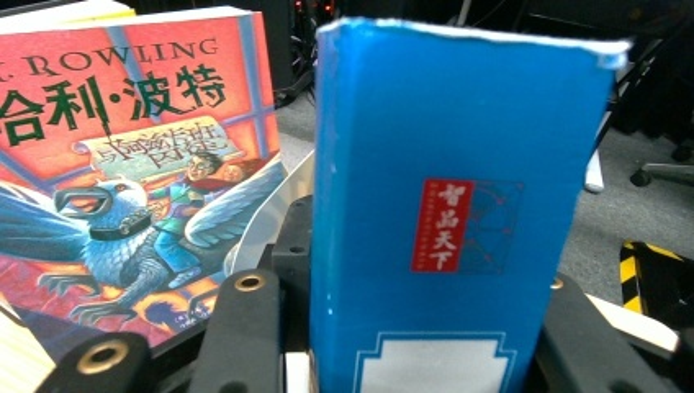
I want the depth gap: how far behind the point at x=388, y=375 is the point at x=606, y=167, in cm? Number only.
155.5
Which is the closer of the two, the point at x=161, y=210 or the point at x=468, y=231?
point at x=468, y=231
The point at x=655, y=274 vs the point at x=383, y=180: how much deeper into the scene is the first, in cm? Number only.
109.0
How far does the camera sit from the point at x=146, y=121, in cm? Number only.
19.7
Determine the distance from the point at x=383, y=180 to the point at x=655, y=274. I need it in cm. Number only.
149.5
